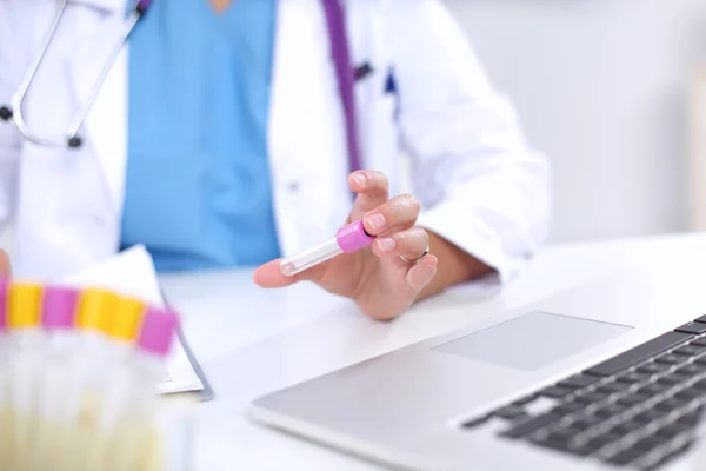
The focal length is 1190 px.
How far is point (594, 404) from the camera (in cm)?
64.4
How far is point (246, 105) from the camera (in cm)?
124.5
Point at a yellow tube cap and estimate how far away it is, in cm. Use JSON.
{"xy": [24, 305], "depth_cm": 56.6}
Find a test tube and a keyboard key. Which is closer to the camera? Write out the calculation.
Test tube: at (327, 249), depth: about 84.0 cm
Keyboard key: at (639, 353), depth: about 73.1 cm
Compare the depths: 73.1 < 84.0
Closer to the camera: keyboard key
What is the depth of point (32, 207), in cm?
113.8
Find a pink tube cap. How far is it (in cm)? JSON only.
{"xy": [158, 331], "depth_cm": 55.7}
